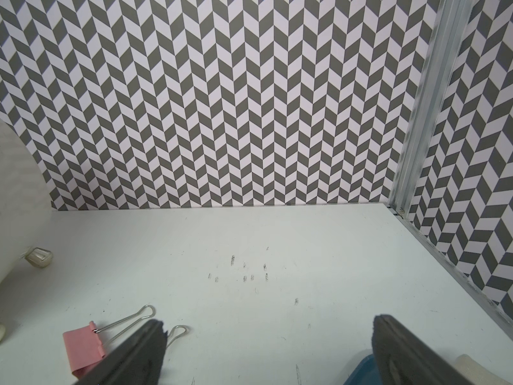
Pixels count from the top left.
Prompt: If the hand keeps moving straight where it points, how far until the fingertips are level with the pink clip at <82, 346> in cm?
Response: 6.6 centimetres.

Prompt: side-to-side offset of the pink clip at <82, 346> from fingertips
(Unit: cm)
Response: Left 17.0 centimetres.

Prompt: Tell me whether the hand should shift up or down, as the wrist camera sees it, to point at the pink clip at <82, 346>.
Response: Down.

